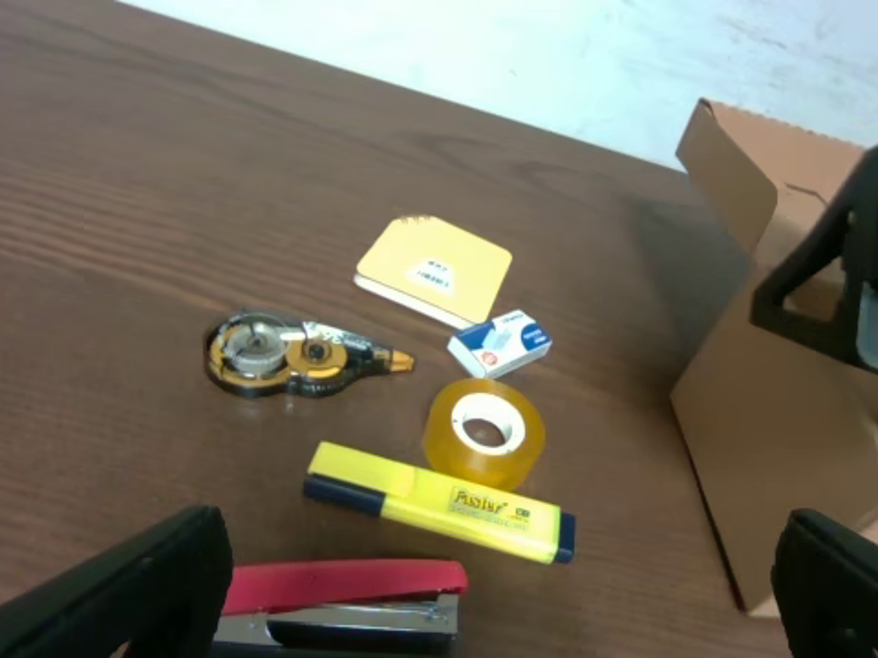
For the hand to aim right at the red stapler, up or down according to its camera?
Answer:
down
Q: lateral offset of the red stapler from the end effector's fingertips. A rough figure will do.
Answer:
left: 2 in
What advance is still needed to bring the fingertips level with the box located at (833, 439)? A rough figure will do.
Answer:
4 in
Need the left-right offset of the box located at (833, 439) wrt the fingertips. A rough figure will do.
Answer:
right: 5 in
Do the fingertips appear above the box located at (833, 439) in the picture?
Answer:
no
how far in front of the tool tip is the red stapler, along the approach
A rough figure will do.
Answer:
3 in
